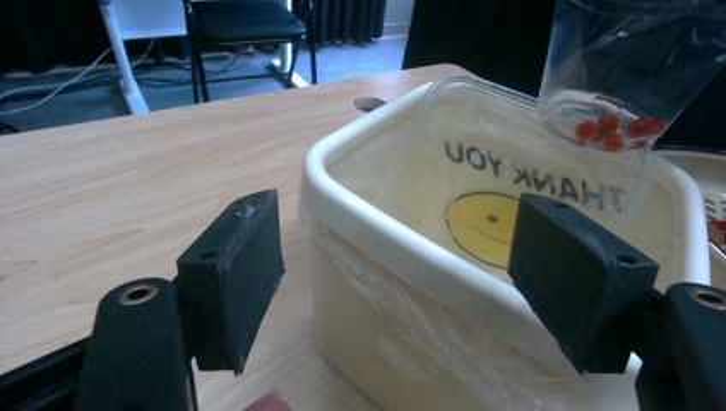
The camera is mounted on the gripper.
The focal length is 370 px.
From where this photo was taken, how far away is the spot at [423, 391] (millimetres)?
170 mm

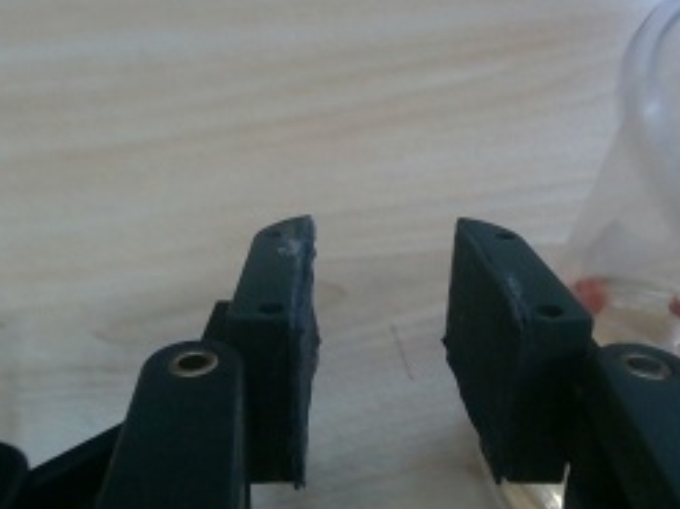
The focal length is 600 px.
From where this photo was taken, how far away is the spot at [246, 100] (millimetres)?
199 mm

